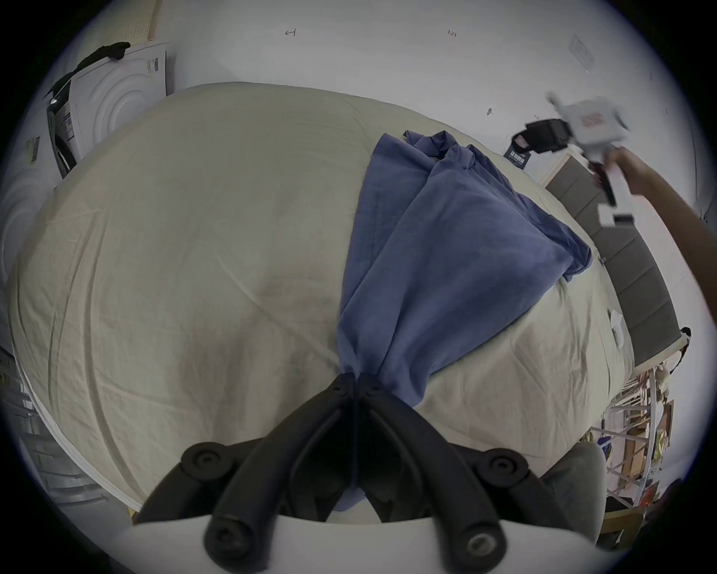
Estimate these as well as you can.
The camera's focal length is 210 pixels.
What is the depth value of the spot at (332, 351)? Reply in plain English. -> The spot at (332, 351) sits about 0.127 metres away.
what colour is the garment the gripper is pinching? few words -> Muted blue
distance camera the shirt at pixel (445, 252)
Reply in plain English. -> Looks like 0.184 metres.
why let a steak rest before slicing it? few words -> So it keeps its juices
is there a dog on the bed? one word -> No
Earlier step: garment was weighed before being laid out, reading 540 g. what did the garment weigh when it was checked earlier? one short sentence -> It weighed 540 g.
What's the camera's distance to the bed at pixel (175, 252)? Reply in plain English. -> I'd estimate 0.128 metres.
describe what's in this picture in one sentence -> A black-fingered gripper holds one end of a piece of fabric on a bed with a light-coloured sheet, while someone's hand holds another handheld device off to the right.
